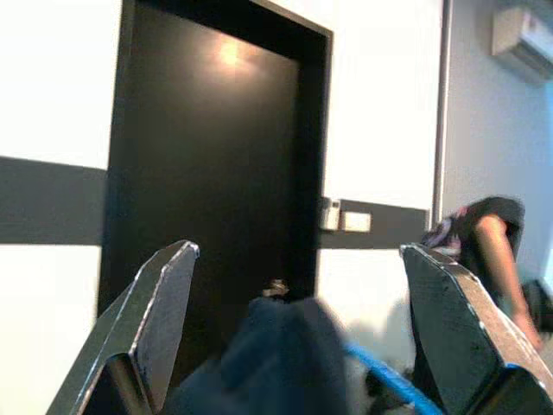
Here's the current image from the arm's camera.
Along the viewing axis, the point at (98, 105) lies beyond the point at (471, 391) by 85 cm.
The distance from the camera to the point at (420, 311) is 10 cm.
In camera coordinates, the point at (156, 315) has a depth of 8 cm.
